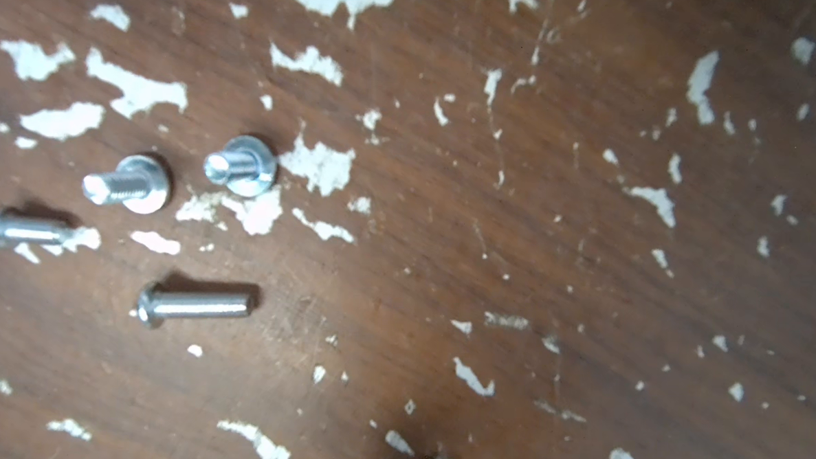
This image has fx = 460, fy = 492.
what is distance of the screw at 136,187 to the camera
Round it.
about 10 centimetres

